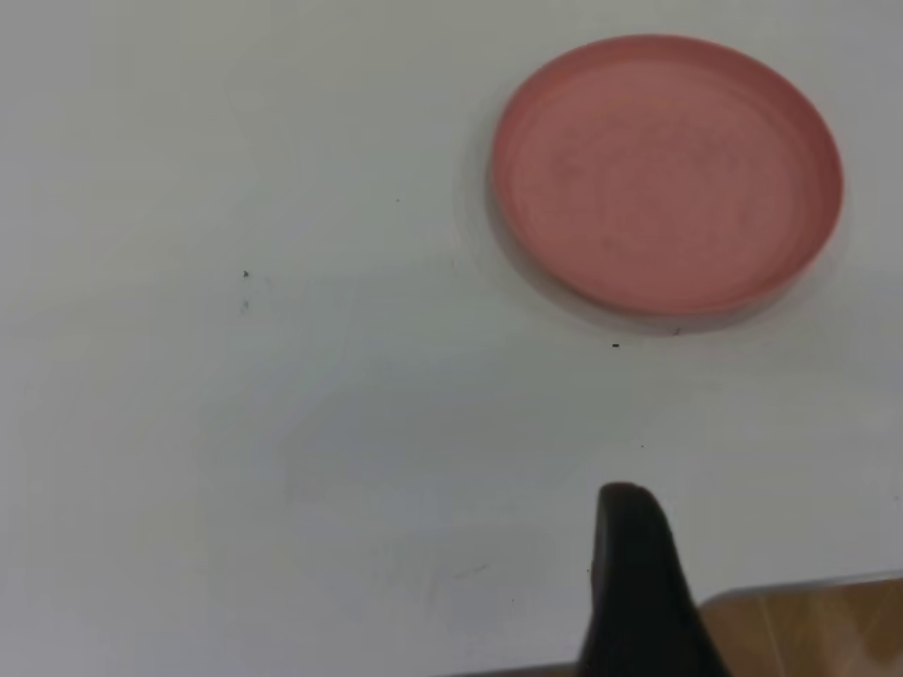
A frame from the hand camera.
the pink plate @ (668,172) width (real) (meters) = 0.203
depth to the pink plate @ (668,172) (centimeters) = 52.4
